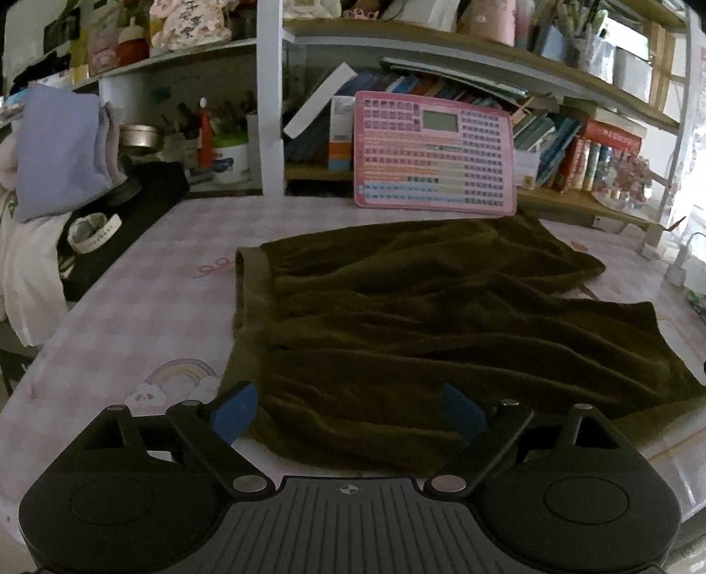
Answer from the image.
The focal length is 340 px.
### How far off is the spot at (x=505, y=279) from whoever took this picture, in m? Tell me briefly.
Somewhere near 0.326 meters.

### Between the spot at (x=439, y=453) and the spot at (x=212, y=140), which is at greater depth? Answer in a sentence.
The spot at (x=212, y=140) is further.

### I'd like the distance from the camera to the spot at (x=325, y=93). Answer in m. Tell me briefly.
Estimated at 0.504 meters.

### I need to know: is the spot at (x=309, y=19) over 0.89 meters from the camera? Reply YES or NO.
NO

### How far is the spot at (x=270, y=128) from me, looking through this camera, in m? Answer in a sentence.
The camera is 0.529 meters from the spot at (x=270, y=128).

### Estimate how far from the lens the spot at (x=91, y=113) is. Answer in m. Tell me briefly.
0.377 meters, roughly.

